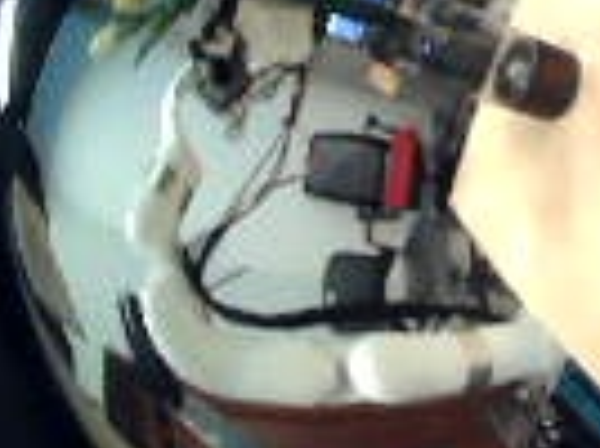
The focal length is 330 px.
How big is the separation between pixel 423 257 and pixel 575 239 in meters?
1.253

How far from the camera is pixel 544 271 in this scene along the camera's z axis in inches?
16.92

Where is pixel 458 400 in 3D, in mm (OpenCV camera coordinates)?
(594, 888, 1601)

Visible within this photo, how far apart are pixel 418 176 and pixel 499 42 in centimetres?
179.5

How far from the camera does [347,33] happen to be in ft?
6.640

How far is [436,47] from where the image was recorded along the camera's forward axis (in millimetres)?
343

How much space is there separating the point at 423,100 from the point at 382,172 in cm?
78.4

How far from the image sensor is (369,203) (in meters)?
2.401

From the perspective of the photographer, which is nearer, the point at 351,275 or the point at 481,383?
the point at 481,383

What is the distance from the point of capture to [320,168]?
2438mm

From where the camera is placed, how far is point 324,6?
413 millimetres

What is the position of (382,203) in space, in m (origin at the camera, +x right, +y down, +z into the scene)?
(0.535, -0.129, 2.396)

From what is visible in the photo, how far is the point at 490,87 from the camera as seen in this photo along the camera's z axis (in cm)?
36.3

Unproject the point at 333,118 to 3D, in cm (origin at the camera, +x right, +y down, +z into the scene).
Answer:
(21.1, -74.7, 268.2)

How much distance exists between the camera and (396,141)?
2.260 metres

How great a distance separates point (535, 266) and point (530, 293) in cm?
4.7

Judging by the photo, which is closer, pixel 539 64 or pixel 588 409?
pixel 539 64

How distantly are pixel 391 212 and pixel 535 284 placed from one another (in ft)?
6.710

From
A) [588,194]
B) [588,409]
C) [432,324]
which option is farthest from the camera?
[432,324]

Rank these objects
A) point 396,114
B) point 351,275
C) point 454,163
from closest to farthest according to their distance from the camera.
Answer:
point 351,275 < point 454,163 < point 396,114

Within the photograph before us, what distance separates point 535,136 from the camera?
44.9 cm

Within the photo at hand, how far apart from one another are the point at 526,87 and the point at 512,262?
1.006 feet

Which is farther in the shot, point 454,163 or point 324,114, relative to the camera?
point 324,114
